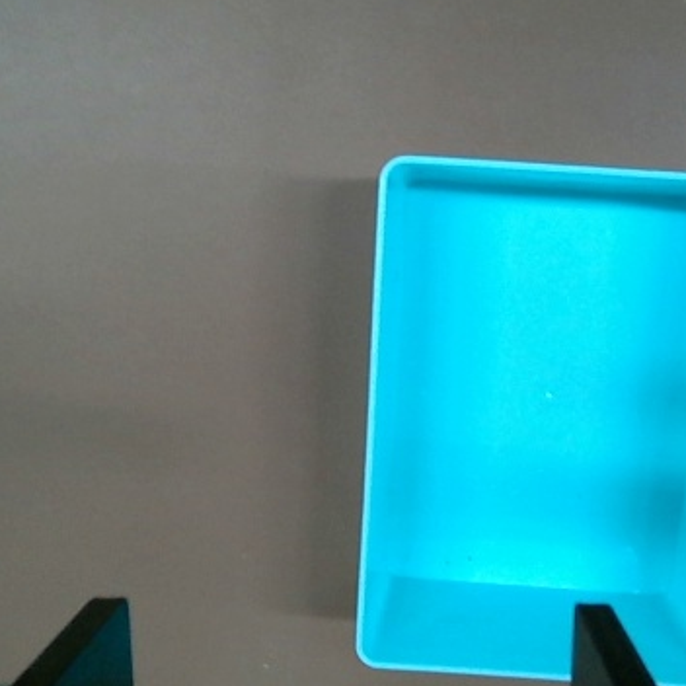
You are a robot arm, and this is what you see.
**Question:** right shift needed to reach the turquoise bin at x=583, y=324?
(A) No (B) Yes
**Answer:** (B)

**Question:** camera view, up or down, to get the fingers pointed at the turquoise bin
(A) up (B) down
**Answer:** (A)

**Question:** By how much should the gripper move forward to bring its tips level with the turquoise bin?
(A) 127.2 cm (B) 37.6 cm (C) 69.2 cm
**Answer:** (B)

